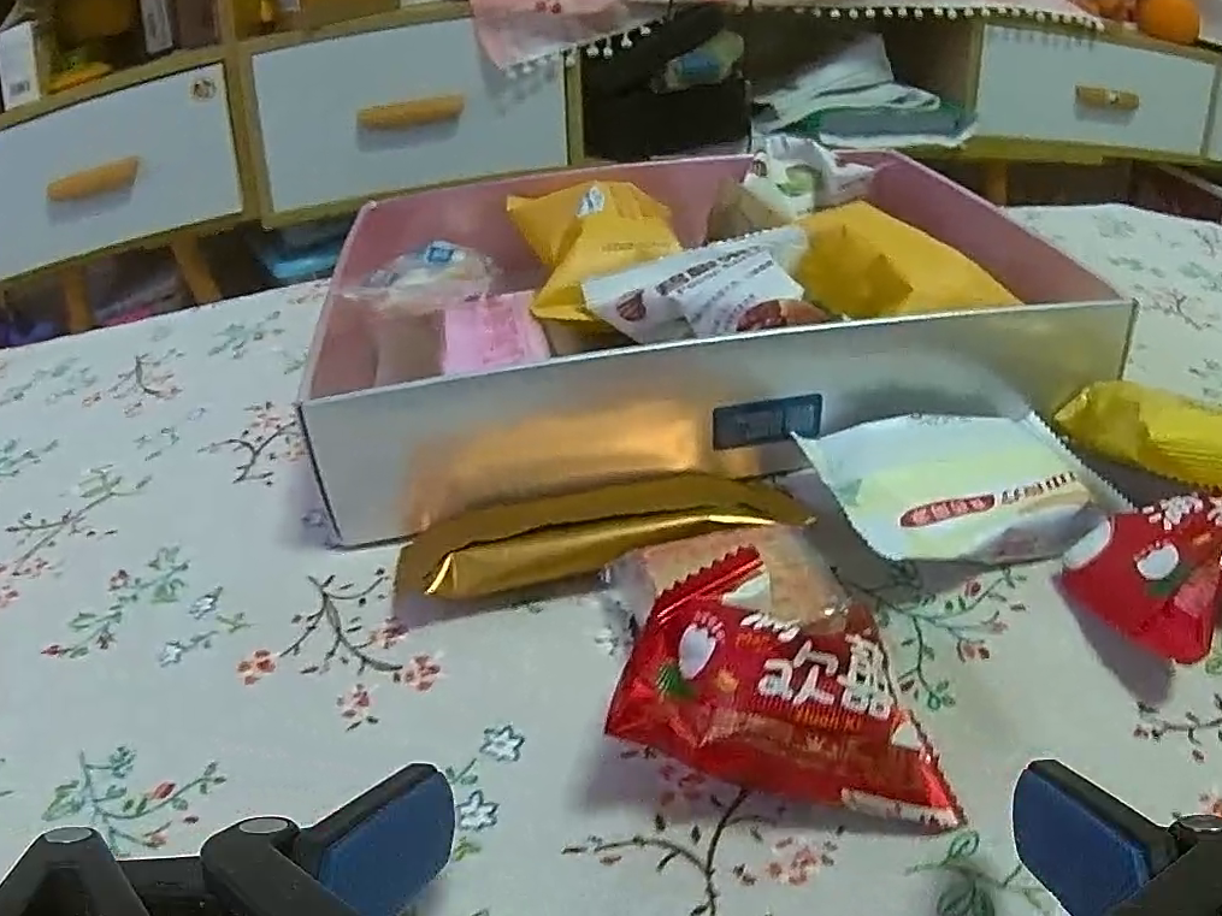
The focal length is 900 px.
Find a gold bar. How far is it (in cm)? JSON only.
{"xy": [590, 537], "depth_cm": 21.7}
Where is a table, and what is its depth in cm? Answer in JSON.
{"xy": [71, 568], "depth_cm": 22.5}
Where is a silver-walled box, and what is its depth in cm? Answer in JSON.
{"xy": [612, 433], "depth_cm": 23.6}
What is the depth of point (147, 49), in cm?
81.2
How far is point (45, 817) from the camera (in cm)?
15.7
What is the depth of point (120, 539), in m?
0.24
